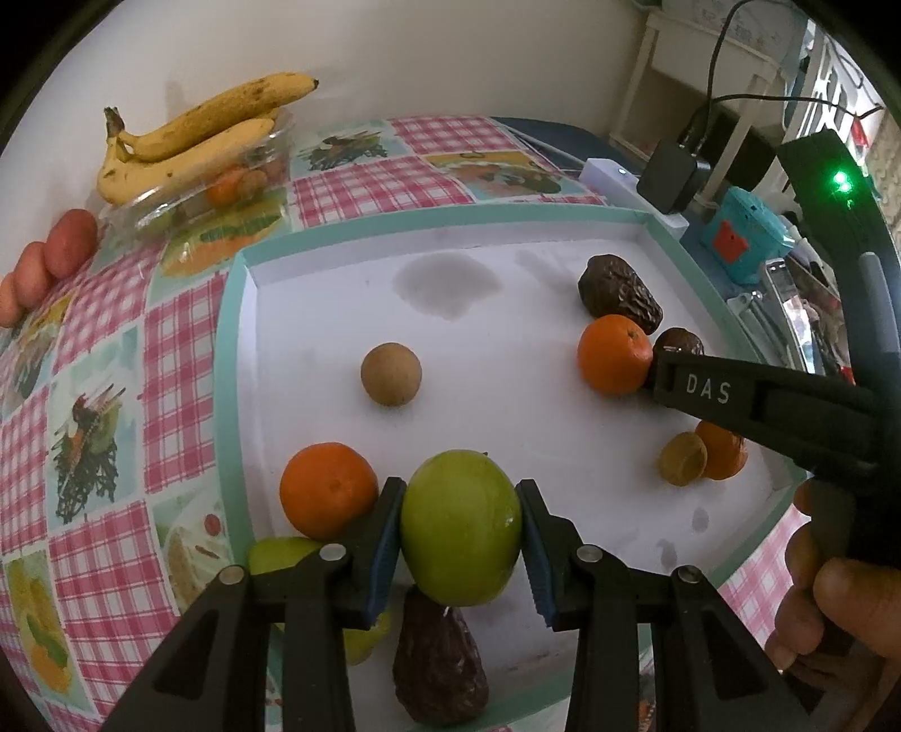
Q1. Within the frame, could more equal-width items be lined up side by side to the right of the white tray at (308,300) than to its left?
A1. Yes.

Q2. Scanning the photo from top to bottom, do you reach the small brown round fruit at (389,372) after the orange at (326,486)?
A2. No.

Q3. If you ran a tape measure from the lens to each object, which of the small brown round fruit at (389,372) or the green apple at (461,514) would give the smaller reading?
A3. The green apple.

